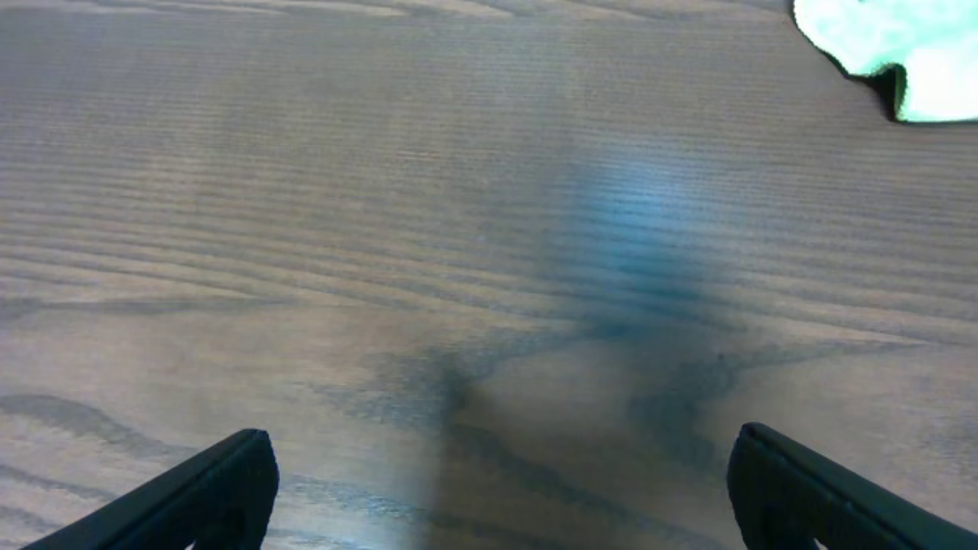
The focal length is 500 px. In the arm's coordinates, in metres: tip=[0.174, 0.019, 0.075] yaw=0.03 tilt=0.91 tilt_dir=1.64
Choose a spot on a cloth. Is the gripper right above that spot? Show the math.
Cloth: pixel (880, 35)
Where the gripper would land: (501, 480)
Offset right in the picture ≈ 0.195 m
Offset up in the picture ≈ 0.210 m
Picture right, in the arm's axes = (cos(yaw), sin(yaw)) = (cos(0.03), sin(0.03)) = (1.000, 0.030)
Picture up, in the arm's axes = (-sin(yaw), cos(yaw)) = (-0.030, 1.000)
Move = offset right × picture right + offset up × picture up = 0.195 × (1.000, 0.030) + 0.210 × (-0.030, 1.000) = (0.189, 0.216) m
Goal = tip + move = (0.174, 0.019) + (0.189, 0.216) = (0.363, 0.235) m
Length of the move = √(0.189² + 0.216²) = 0.287 m
Lined up (within 0.02 m)? 0.287 ≥ 0.02, so no
